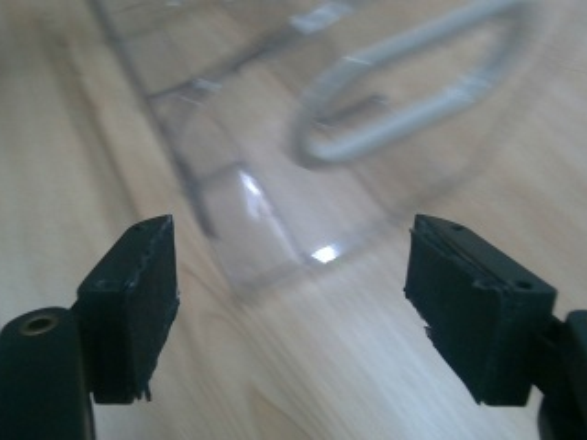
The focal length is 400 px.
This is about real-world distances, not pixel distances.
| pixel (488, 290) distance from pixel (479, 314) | 0.006 meters |
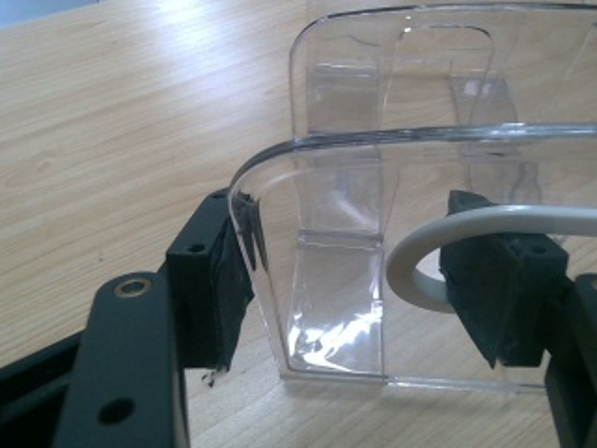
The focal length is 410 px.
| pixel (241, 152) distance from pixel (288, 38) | 0.136 meters |
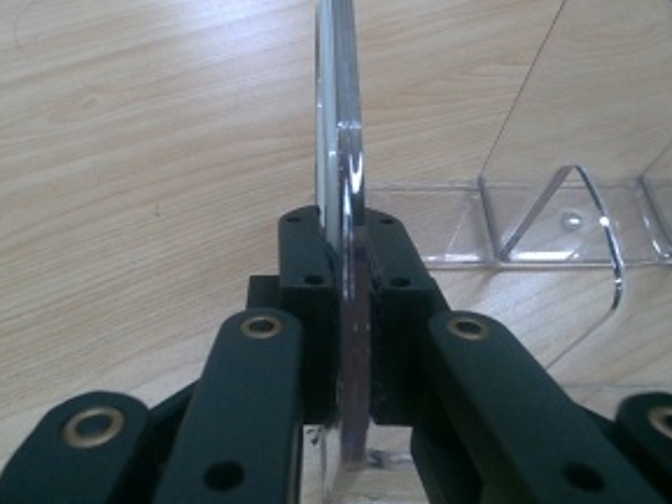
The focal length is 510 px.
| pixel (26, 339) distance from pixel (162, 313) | 0.057 meters |
